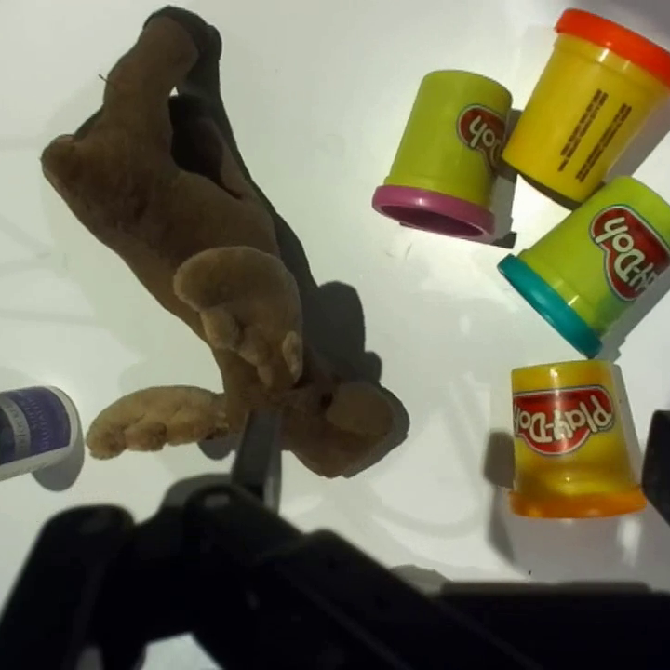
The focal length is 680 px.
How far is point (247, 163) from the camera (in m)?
0.337
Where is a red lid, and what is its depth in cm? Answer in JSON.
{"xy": [624, 45], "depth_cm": 22.7}
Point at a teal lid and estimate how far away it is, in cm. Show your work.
Location: (550, 305)
Edge pixels: (504, 258), (598, 353)
Apparent size = √((598 - 504)² + (353 - 258)²) = 134 px
Real size ≈ 4.8 cm
Depth = focal length × real size / apparent size = 680 × 4.8 / 134 = 24.4 cm
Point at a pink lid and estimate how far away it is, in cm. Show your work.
Location: (434, 208)
Edge pixels: (372, 198), (493, 225)
Apparent size = √((493 - 372)² + (225 - 198)²) = 124 px
Real size ≈ 4.8 cm
Depth = focal length × real size / apparent size = 680 × 4.8 / 124 = 26.3 cm
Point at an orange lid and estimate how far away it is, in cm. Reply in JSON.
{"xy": [578, 502], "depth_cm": 24.2}
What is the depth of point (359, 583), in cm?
8.8
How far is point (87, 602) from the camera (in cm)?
9.0
